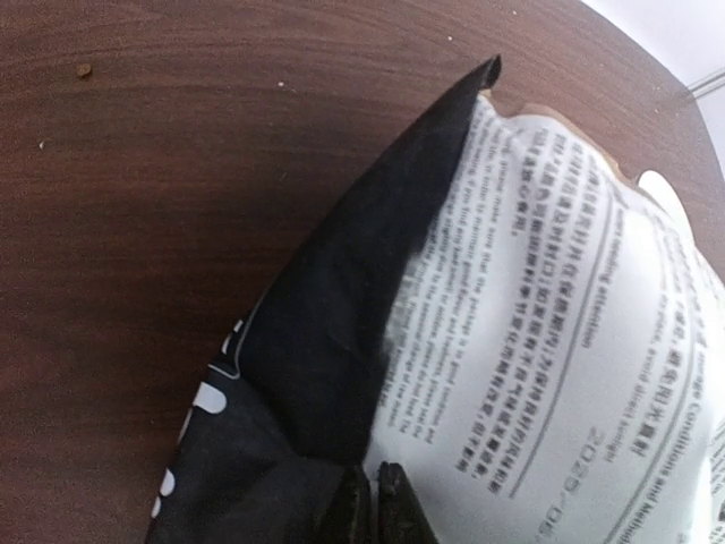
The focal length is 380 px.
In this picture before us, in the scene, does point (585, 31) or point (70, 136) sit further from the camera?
point (585, 31)

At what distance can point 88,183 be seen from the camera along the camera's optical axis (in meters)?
0.138

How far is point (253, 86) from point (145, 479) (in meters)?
0.197

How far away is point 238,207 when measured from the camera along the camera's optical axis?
0.165m

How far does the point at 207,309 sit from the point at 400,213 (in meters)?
0.100

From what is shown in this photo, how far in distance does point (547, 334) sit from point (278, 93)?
0.178 m

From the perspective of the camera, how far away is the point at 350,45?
206 millimetres

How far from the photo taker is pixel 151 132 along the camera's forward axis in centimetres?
15.3

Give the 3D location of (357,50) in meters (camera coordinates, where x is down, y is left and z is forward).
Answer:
(-0.145, 0.009, 0.208)

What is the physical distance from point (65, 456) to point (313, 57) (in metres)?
0.241

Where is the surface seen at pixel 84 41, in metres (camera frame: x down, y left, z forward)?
(-0.136, 0.162, 0.142)

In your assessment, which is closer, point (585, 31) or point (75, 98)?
point (75, 98)

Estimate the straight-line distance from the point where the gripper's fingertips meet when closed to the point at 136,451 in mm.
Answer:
109

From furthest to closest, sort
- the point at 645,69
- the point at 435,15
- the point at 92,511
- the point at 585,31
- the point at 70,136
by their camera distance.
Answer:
the point at 645,69, the point at 585,31, the point at 435,15, the point at 70,136, the point at 92,511

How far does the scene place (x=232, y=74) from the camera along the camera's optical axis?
0.174 meters

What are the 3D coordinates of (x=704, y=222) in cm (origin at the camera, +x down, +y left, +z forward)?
(-8.7, -47.9, 40.2)

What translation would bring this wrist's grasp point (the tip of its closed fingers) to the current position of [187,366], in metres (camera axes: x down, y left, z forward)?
(-0.018, 0.079, 0.053)

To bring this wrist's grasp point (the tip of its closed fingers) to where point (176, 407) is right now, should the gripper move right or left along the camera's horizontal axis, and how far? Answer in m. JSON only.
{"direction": "left", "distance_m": 0.084}

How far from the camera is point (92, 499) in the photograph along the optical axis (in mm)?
116

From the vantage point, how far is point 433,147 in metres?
0.096

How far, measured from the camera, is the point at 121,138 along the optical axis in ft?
0.483

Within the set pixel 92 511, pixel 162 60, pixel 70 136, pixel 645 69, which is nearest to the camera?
pixel 92 511

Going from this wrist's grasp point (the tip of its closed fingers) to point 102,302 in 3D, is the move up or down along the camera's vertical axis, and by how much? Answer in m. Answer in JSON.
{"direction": "up", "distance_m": 0.045}

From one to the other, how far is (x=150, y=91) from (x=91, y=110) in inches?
1.28

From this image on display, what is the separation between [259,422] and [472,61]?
0.272m

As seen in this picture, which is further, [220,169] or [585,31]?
[585,31]

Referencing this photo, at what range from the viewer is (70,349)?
12.6 centimetres
